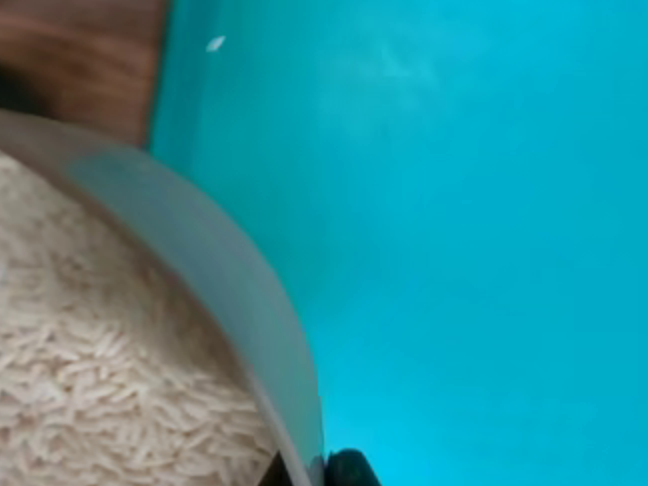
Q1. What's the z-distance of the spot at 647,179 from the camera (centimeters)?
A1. 28.3 cm.

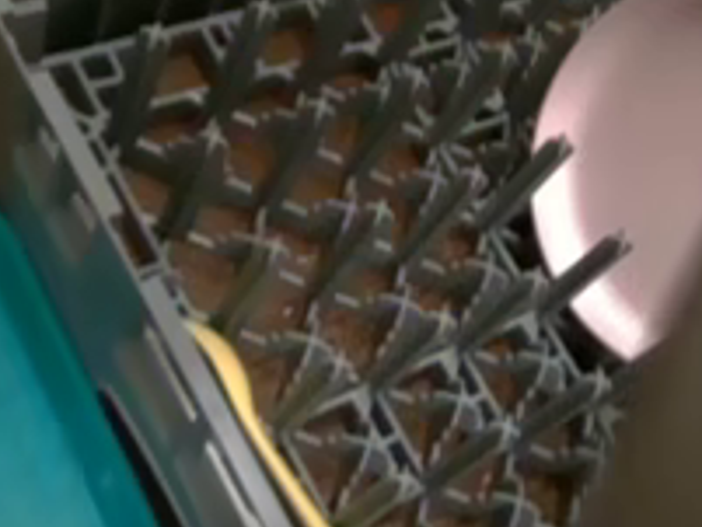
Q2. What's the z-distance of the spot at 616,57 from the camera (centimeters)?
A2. 54.5 cm.

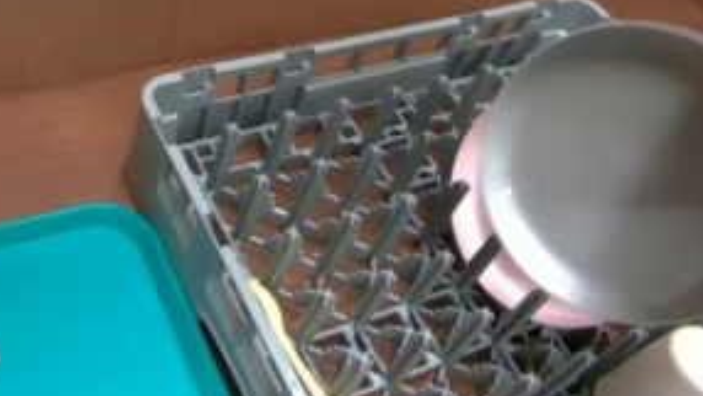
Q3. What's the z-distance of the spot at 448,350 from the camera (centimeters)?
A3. 64.9 cm.

